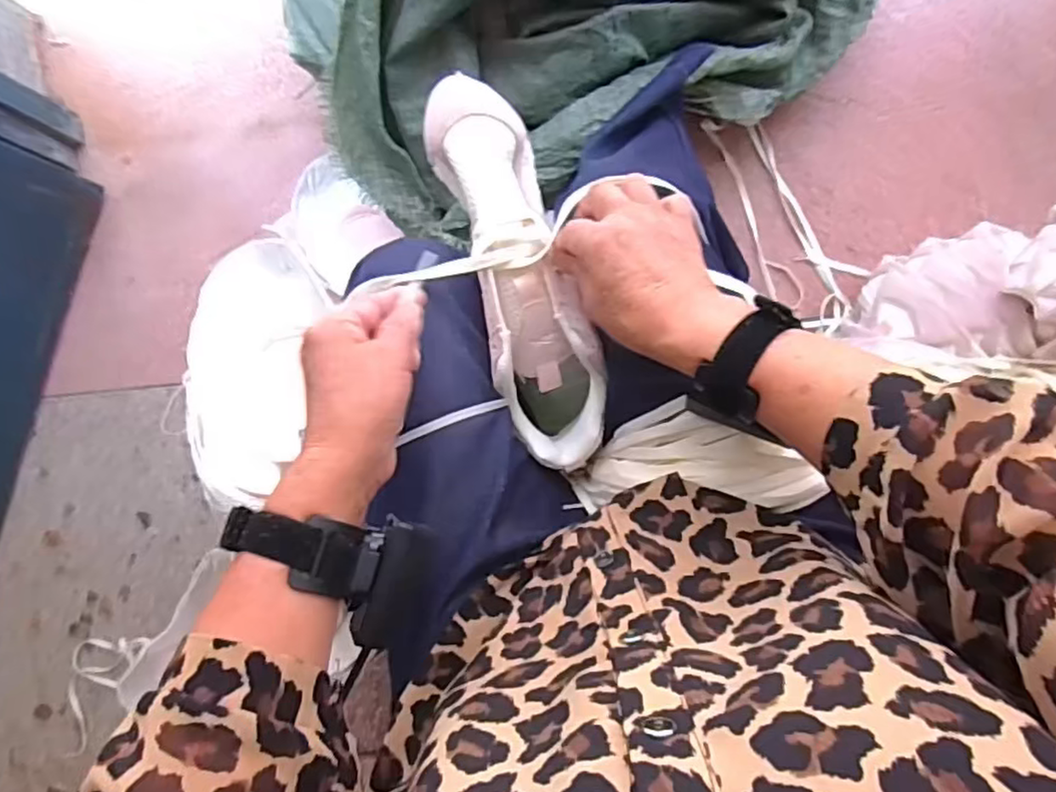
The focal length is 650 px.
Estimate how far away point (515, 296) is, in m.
0.41
